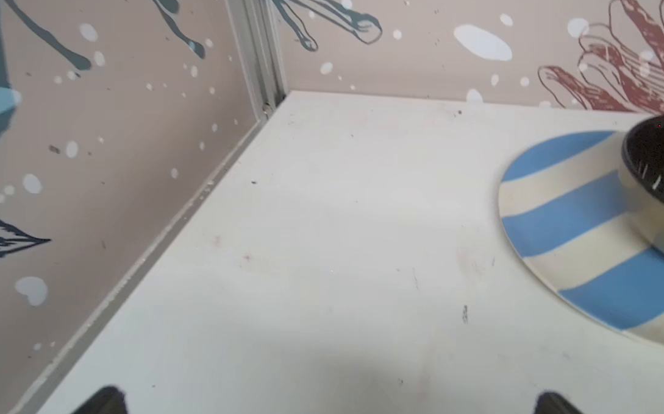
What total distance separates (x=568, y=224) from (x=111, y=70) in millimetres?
383

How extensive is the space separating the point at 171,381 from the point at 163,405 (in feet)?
0.04

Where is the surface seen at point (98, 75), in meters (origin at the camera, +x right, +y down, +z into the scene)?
(-0.194, -0.103, 0.334)

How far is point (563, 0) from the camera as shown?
1.287 feet

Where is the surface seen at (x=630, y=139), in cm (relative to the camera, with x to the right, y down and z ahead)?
(19.4, -4.2, 26.5)

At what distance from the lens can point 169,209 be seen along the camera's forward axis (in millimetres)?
433

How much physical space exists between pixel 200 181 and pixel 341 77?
0.697 ft

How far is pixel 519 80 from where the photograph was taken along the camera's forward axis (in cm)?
44.7

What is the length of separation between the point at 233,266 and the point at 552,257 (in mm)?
229

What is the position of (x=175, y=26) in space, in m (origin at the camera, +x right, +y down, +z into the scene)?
(-0.157, -0.170, 0.401)

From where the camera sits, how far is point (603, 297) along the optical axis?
0.26m

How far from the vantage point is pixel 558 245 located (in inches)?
11.31

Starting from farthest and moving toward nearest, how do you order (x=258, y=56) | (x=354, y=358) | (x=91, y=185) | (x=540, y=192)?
1. (x=258, y=56)
2. (x=91, y=185)
3. (x=540, y=192)
4. (x=354, y=358)

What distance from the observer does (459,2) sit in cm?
42.3

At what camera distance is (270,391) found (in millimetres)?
251

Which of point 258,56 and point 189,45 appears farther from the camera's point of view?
point 258,56

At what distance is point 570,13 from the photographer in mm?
397

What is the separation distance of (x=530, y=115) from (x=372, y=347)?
28.3 cm

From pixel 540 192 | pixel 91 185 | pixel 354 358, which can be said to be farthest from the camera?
pixel 91 185

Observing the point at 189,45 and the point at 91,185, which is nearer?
the point at 91,185

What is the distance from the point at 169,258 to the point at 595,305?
0.30 m

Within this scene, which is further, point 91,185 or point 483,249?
point 91,185

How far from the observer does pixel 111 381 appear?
269 millimetres
